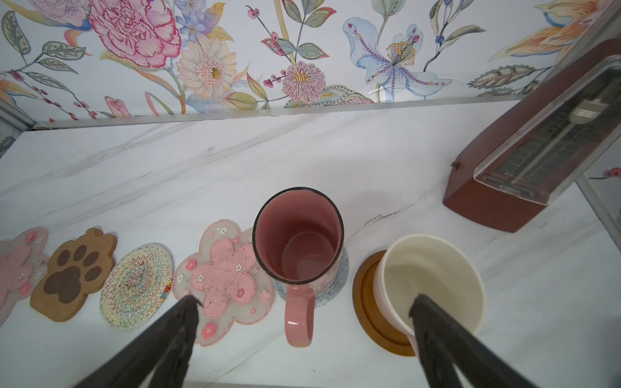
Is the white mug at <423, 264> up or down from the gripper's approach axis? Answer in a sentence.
In the end effector's frame, the vertical direction toward the white mug at <423, 264> is down.

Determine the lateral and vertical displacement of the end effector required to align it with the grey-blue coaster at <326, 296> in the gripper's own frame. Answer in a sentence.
In the gripper frame, pointing the fingers straight at the grey-blue coaster at <326, 296> calls for a shift of 3.4 cm right and 16.1 cm down.

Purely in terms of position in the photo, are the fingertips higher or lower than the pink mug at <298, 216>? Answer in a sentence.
In the photo, the fingertips appear lower than the pink mug at <298, 216>.

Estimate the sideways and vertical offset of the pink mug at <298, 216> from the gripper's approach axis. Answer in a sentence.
The sideways and vertical offset from the gripper's axis to the pink mug at <298, 216> is 0.2 cm left and 6.9 cm down.

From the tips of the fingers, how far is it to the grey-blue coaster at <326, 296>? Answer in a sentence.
The distance from the fingertips to the grey-blue coaster is 20.7 cm.

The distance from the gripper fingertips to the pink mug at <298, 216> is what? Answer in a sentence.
The straight-line distance between the gripper tips and the pink mug at <298, 216> is 17.8 cm.

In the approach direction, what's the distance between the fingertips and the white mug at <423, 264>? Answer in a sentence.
The gripper's remaining advance to be level with the white mug at <423, 264> is 11.1 cm.

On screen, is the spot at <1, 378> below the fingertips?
Yes.

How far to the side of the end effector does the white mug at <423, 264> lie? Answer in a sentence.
To be in line with the white mug at <423, 264>, the fingertips should slide 13.5 cm right.

